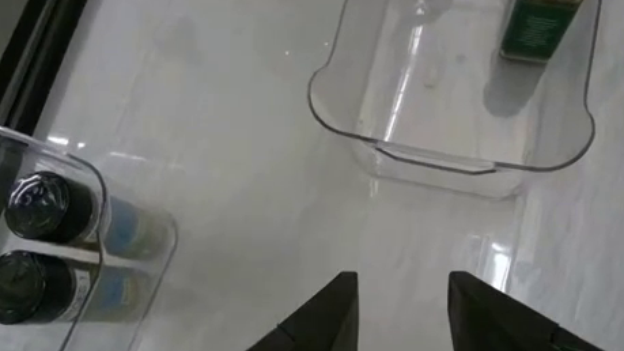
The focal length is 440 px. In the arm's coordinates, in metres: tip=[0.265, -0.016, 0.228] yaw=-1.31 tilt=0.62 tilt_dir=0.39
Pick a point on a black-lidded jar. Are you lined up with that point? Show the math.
Black-lidded jar: pixel (36, 285)
Spot straight below the gripper: (407, 318)
Gap right in the image ≈ -0.219 m
Gap up in the image ≈ 0.017 m
Image right, in the arm's axes = (cos(yaw), sin(yaw)) = (cos(-1.31), sin(-1.31)) = (0.258, -0.966)
Image up, in the arm's axes = (-sin(yaw), cos(yaw)) = (0.966, 0.258)
Move = gap right * image right + gap up * image up = -0.219 * (0.258, -0.966) + 0.017 * (0.966, 0.258) = (-0.040, 0.216) m
Goal = tip + move = (0.265, -0.016) + (-0.040, 0.216) = (0.225, 0.200) m
Length of the move = sqrt((-0.040)^2 + 0.216^2) = 0.220 m
Lined up (within 0.02 m)? 0.220 >= 0.02, so no
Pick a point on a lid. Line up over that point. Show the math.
Lid: pixel (48, 214)
Spot straight below the gripper: (407, 318)
Gap right in the image ≈ -0.217 m
Gap up in the image ≈ 0.060 m
Image right, in the arm's axes = (cos(yaw), sin(yaw)) = (cos(-1.31), sin(-1.31)) = (0.258, -0.966)
Image up, in the arm's axes = (-sin(yaw), cos(yaw)) = (0.966, 0.258)
Move = gap right * image right + gap up * image up = -0.217 * (0.258, -0.966) + 0.060 * (0.966, 0.258) = (0.002, 0.225) m
Goal = tip + move = (0.265, -0.016) + (0.002, 0.225) = (0.267, 0.209) m
Length of the move = sqrt(0.002^2 + 0.225^2) = 0.225 m
Lined up to begin with (within 0.02 m)? 0.225 >= 0.02, so no
